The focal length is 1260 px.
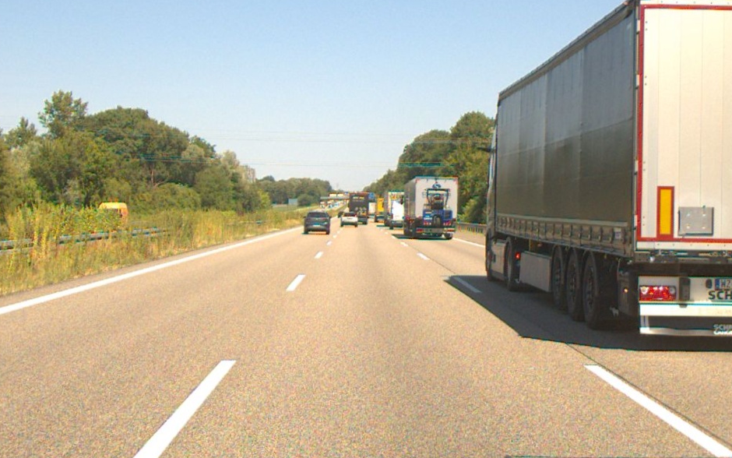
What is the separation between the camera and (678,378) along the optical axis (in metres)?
12.4

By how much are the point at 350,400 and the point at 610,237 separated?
617cm

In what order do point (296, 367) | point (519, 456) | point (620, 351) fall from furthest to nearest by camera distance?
point (620, 351)
point (296, 367)
point (519, 456)

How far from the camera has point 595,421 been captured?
31.3 ft

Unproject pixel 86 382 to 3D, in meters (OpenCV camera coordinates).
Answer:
(-2.55, 1.34, 11.55)

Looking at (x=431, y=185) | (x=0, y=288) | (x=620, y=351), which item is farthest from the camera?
(x=431, y=185)

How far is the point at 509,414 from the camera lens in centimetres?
991

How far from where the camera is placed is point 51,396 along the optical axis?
418 inches

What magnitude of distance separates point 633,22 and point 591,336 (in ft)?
13.3

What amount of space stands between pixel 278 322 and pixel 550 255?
23.1 ft

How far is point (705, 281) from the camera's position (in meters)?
16.7

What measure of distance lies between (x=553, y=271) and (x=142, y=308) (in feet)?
21.9

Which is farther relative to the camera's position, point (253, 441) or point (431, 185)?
point (431, 185)

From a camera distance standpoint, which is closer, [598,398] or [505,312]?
[598,398]

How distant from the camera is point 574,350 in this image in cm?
1468

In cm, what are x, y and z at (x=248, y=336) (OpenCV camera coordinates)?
(-148, 129, 1584)

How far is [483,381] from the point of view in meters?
11.9

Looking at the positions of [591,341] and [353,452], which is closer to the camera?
[353,452]

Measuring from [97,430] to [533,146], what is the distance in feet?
49.7

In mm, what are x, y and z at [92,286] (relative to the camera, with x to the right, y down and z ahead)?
(-5578, 1113, 25792)

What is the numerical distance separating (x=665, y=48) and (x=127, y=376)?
6281 mm

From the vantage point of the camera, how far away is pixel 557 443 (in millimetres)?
8731

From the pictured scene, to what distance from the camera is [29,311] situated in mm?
19393
